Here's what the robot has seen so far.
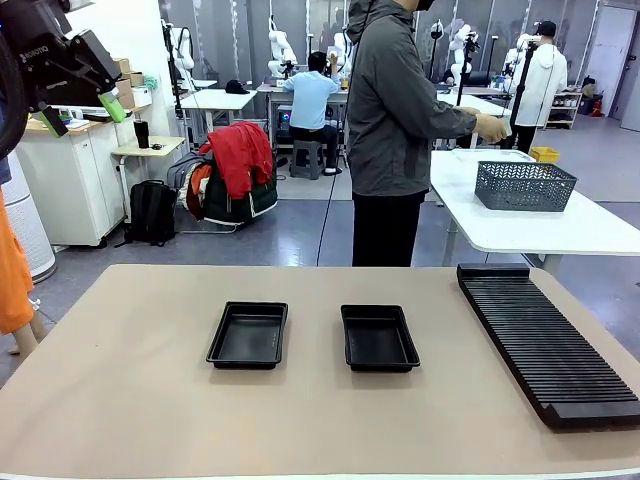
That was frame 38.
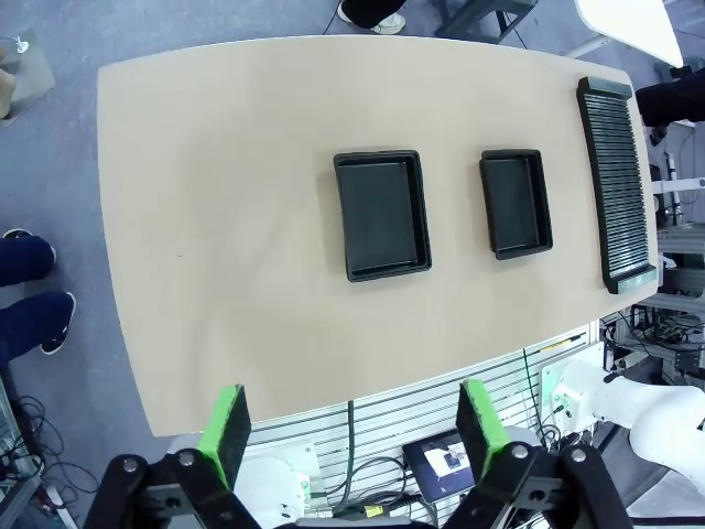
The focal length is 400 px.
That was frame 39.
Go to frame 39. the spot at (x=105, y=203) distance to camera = 50.2 cm
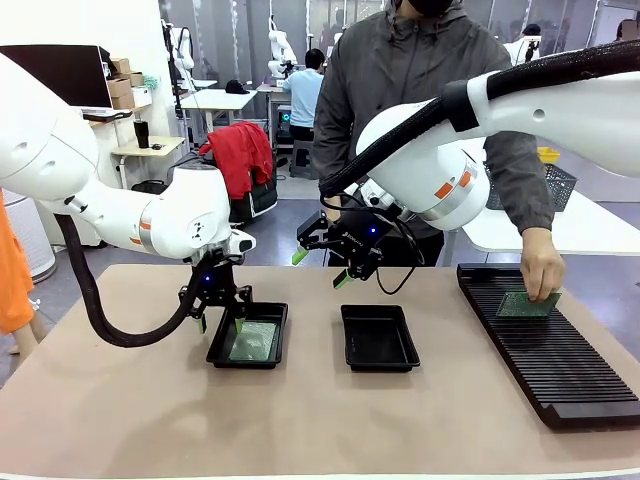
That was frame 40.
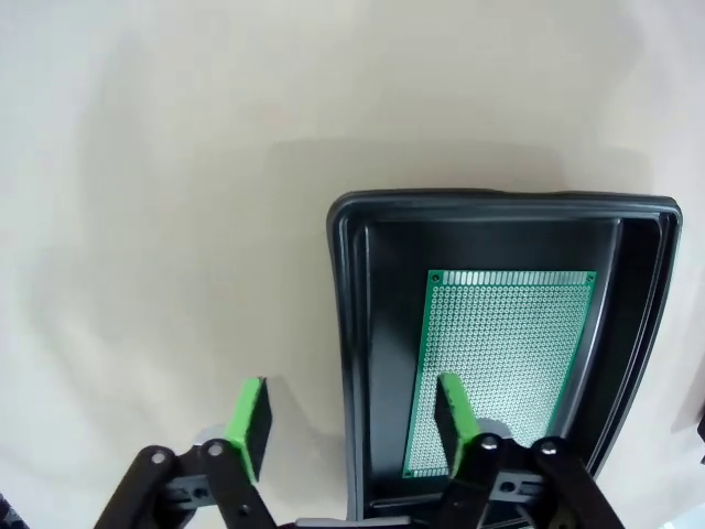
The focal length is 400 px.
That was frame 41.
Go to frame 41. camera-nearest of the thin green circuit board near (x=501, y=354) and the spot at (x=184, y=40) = The spot at (x=184, y=40)
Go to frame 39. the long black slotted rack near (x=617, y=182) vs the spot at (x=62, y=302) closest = The long black slotted rack near (x=617, y=182)
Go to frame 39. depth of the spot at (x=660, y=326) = 171.4 cm
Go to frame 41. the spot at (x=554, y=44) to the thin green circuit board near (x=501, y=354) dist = 13.4 cm
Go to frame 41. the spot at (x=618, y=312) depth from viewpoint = 15.3 cm
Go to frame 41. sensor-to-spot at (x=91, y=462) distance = 19.1 cm
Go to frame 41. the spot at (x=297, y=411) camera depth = 17.6 cm
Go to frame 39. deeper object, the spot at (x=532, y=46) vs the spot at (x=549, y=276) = The spot at (x=532, y=46)
